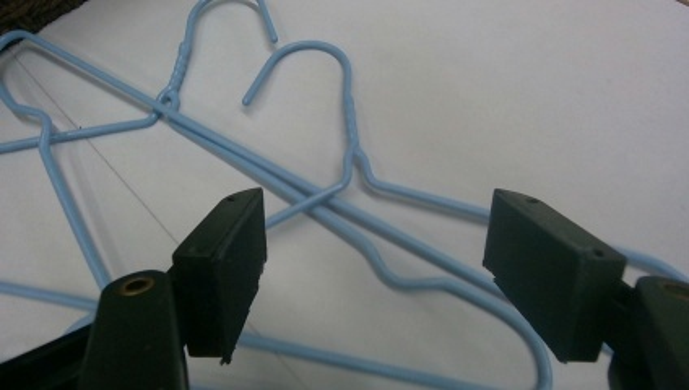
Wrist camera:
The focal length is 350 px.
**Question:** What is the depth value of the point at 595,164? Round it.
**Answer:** 0.17 meters

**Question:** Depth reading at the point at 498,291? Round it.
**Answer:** 0.15 meters

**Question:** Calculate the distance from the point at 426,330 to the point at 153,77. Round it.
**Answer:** 0.20 meters

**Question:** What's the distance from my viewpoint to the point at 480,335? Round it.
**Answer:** 0.14 meters

